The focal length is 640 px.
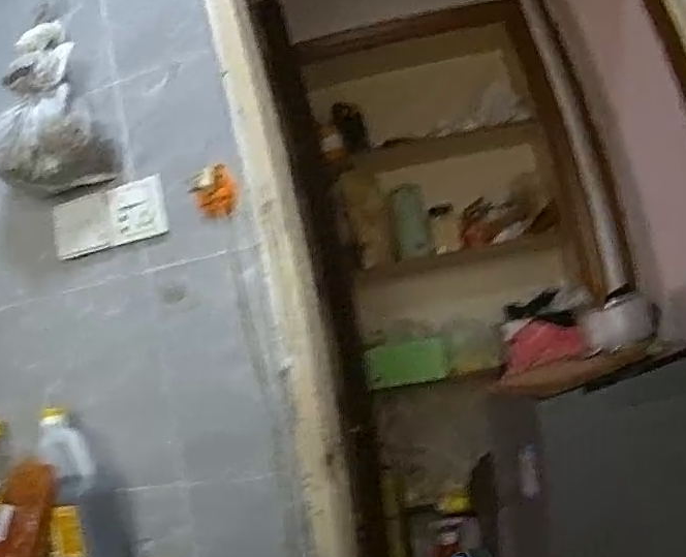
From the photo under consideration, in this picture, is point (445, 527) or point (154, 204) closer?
point (154, 204)

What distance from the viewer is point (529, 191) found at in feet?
7.00

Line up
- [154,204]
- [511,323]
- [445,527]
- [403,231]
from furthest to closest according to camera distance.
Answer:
[403,231]
[511,323]
[445,527]
[154,204]

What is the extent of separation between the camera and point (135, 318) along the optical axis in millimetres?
839

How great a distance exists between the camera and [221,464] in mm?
805

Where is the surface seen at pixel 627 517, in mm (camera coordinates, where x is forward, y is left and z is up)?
(1069, -569, -415)

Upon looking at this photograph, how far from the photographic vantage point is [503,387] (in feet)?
4.48

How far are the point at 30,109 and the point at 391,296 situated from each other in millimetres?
1500

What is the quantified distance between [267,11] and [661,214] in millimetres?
1220

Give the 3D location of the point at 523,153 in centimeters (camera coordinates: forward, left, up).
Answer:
(217.7, -65.5, 44.6)

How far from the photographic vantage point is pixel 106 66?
89.0cm

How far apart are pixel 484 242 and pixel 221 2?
139.5 cm

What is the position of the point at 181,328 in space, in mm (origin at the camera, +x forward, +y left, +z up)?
(831, 216, -66)

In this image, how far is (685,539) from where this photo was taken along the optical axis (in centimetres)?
105.5

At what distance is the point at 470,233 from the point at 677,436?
3.734 feet

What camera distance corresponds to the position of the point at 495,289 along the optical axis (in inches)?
83.26

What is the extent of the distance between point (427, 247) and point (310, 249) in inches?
48.85

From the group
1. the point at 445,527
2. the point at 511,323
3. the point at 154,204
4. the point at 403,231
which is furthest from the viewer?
the point at 403,231

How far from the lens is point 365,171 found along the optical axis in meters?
2.19

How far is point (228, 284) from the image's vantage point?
0.83 m

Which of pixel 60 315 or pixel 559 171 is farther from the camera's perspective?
pixel 559 171

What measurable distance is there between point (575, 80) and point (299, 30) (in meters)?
0.95

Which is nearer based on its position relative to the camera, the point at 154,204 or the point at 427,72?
the point at 154,204
